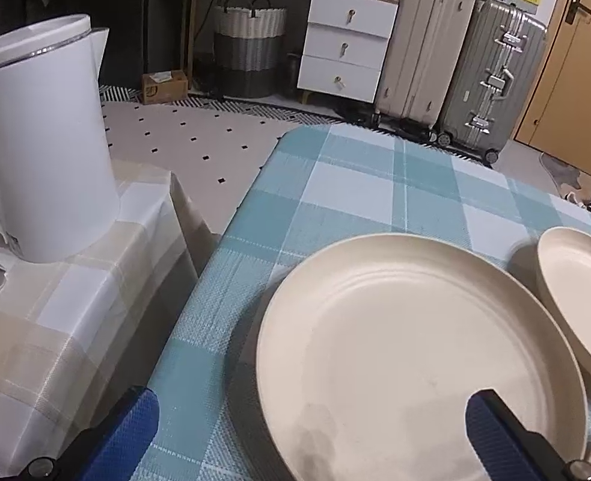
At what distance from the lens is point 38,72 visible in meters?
0.253

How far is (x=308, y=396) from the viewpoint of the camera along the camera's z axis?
7.39 inches

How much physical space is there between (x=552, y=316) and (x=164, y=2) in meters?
2.080

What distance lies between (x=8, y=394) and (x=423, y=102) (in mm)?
1875

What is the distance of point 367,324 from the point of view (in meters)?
0.231

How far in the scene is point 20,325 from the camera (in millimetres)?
292

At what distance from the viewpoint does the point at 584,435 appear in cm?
15.1

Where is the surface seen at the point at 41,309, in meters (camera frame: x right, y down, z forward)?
(-0.263, 0.063, 0.311)

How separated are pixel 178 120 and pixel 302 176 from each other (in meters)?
1.504

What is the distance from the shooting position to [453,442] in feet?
0.561

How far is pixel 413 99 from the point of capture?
5.481 feet

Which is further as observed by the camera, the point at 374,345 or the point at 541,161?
the point at 541,161

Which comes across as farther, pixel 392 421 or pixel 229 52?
pixel 229 52

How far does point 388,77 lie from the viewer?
165.3 cm

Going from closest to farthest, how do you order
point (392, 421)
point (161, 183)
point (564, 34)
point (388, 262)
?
point (392, 421)
point (388, 262)
point (161, 183)
point (564, 34)

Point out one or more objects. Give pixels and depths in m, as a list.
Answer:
- blue checked tablecloth [369,188]: 0.362 m
- beige checked side table [38,326]: 0.297 m
- white kettle [32,145]: 0.293 m

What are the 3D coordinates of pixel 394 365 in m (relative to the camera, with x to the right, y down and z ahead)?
(0.060, 0.075, 0.209)

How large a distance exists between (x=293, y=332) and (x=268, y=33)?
184.6cm
